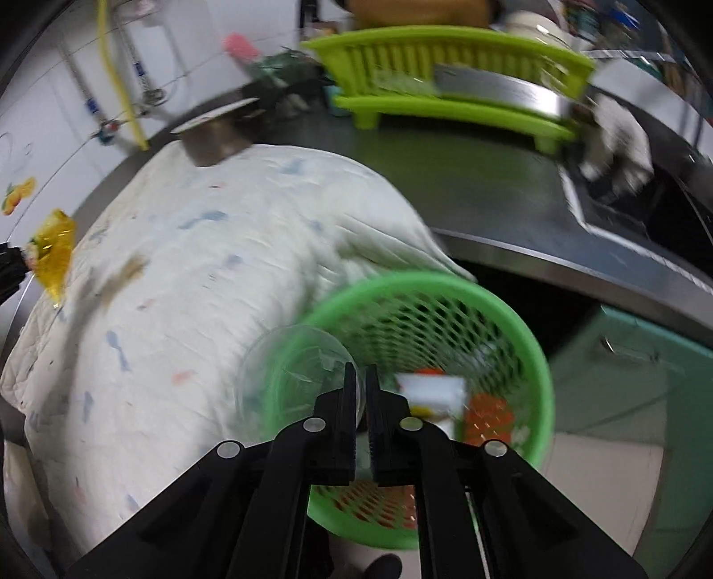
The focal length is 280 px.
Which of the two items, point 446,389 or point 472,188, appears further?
point 446,389

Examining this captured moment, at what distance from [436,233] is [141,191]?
2.008 feet

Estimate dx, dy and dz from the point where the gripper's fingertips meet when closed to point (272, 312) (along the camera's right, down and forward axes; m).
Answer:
(-0.073, -0.028, 0.100)

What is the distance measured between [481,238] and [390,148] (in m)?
0.206

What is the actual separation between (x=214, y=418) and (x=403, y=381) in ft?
0.884

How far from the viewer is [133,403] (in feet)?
0.594

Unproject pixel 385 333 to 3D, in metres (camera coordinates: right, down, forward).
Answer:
(0.039, 0.041, 0.357)

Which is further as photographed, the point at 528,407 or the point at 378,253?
the point at 378,253

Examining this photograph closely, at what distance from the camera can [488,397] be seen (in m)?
0.313

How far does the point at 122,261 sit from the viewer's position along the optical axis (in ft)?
1.058

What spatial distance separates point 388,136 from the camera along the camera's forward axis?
1.187 ft

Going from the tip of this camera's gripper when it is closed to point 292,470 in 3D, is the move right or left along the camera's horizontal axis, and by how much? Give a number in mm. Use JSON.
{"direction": "left", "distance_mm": 17}

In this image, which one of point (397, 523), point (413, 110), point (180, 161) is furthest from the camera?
point (180, 161)

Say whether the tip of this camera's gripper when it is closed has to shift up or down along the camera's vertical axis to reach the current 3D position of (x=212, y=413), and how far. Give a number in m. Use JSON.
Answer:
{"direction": "down", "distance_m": 0.052}

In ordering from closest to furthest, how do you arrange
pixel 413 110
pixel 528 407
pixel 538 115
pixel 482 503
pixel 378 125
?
pixel 482 503, pixel 528 407, pixel 538 115, pixel 413 110, pixel 378 125

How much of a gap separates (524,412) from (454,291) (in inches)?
5.72

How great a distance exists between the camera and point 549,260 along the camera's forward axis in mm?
201

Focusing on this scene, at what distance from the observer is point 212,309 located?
0.724 ft

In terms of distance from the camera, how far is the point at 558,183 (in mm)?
252

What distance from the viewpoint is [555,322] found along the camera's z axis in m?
0.307

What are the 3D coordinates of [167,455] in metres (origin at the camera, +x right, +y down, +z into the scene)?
(-0.150, 0.122, 0.154)

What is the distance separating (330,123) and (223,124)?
0.660ft

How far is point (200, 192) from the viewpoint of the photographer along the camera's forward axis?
368mm

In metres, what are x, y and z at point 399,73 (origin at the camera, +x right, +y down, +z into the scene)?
(0.061, -0.324, 0.283)

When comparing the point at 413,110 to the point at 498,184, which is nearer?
the point at 498,184

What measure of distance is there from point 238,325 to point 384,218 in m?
0.165

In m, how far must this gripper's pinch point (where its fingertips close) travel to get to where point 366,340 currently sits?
0.224
